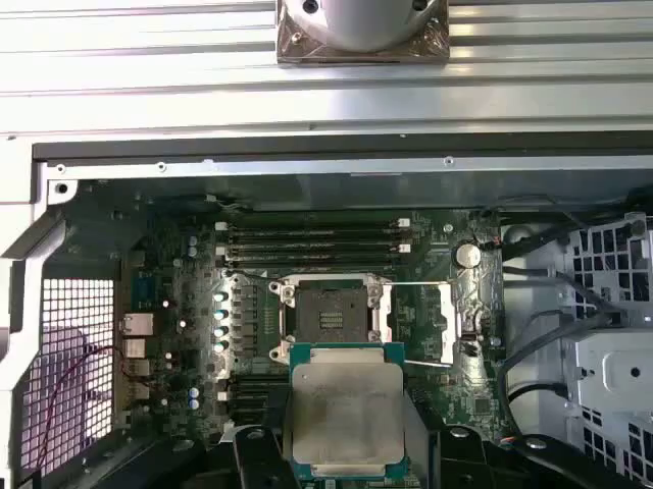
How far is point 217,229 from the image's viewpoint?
0.325 m

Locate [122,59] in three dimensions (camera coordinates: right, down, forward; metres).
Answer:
(-0.192, -0.181, 0.382)

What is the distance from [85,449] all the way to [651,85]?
0.544 meters

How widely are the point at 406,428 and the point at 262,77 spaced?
335 mm

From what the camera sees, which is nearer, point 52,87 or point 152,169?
point 152,169

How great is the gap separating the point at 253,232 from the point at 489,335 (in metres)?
0.213

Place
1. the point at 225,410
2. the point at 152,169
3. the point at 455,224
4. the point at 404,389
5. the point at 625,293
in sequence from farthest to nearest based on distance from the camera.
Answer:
the point at 455,224
the point at 225,410
the point at 625,293
the point at 152,169
the point at 404,389

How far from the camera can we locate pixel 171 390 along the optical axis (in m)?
0.330

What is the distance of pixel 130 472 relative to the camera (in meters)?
0.096

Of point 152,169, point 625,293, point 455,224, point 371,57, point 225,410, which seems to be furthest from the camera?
point 371,57

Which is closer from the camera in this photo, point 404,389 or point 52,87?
point 404,389

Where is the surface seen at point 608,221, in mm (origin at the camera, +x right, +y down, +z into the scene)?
(214, -21, 301)

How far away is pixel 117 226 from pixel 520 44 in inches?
14.98

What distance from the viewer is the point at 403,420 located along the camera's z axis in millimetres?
153

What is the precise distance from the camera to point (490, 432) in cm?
32.5

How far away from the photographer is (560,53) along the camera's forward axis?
0.371 m

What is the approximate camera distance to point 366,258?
13.26 inches

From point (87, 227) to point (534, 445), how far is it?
9.40 inches

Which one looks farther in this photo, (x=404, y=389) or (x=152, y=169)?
(x=152, y=169)

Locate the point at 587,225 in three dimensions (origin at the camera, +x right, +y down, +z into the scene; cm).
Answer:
(21.0, -1.9, 32.0)

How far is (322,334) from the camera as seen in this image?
33.0 centimetres

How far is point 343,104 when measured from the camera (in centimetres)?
37.5
